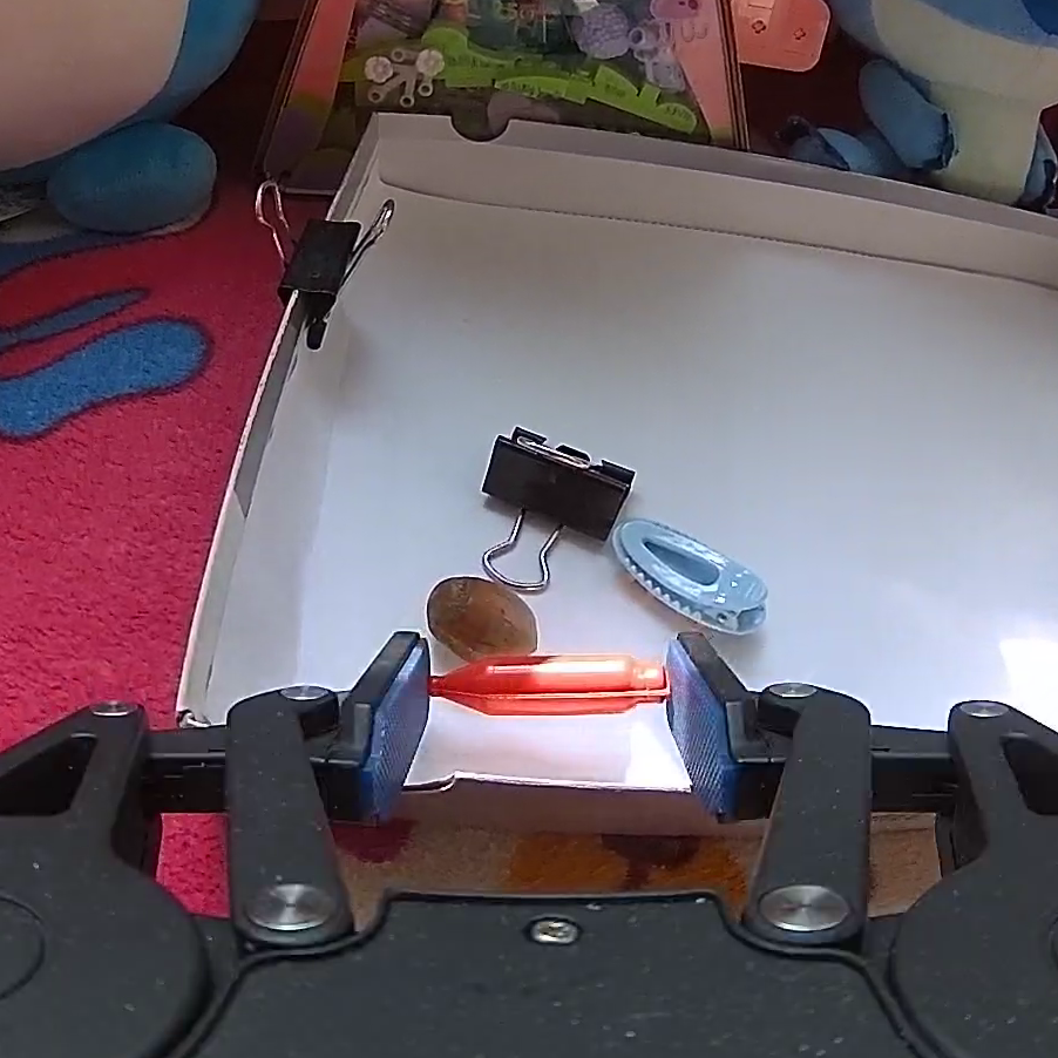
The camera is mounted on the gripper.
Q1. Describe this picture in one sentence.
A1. A black gripper with blue pads is at a red translucent object in a white shallow box that also holds a binder clip, a brown stone-like object and a light blue clip, with plush toys and a pink carpet around it.

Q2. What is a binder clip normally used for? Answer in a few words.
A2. Holding sheets of paper together.

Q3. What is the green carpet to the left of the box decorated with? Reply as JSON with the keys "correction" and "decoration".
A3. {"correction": "the carpet is pinkish red, not green", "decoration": "blue shapes"}

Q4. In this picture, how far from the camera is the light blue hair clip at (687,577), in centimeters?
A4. 19.5 centimeters

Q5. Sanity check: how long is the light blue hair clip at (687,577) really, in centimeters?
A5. 4.0 centimeters

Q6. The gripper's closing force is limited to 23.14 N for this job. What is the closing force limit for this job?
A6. The closing force limit is 23.14 N.

